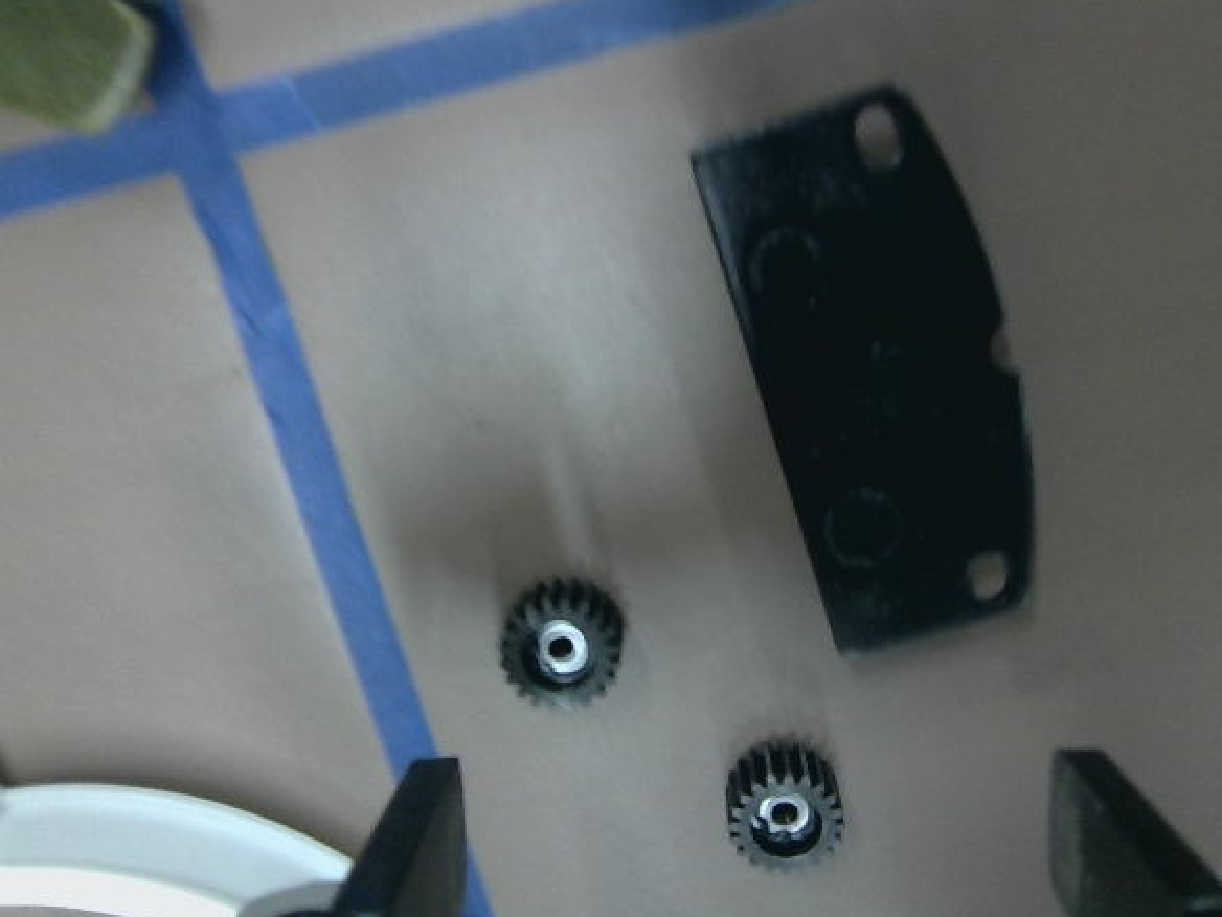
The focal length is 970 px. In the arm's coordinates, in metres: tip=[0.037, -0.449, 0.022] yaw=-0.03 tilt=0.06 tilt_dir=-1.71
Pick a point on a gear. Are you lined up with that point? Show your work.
Gear: pixel (783, 800)
Where the gripper would land: (742, 710)
Gap right in the picture ≈ 0.008 m
Gap up in the picture ≈ -0.017 m
Picture right, in the arm's axes = (cos(yaw), sin(yaw)) = (cos(-0.03), sin(-0.03)) = (1.000, -0.030)
Picture up, in the arm's axes = (-sin(yaw), cos(yaw)) = (0.030, 1.000)
Move = gap right × picture right + gap up × picture up = 0.008 × (1.000, -0.030) + (-0.017) × (0.030, 1.000) = (0.007, -0.017) m
New position = tip + move = (0.037, -0.449) + (0.007, -0.017) = (0.044, -0.466) m
Distance to move = √(0.007² + (-0.017)²) = 0.018 m
Lined up (within 0.02 m)? 0.018 < 0.02, so yes
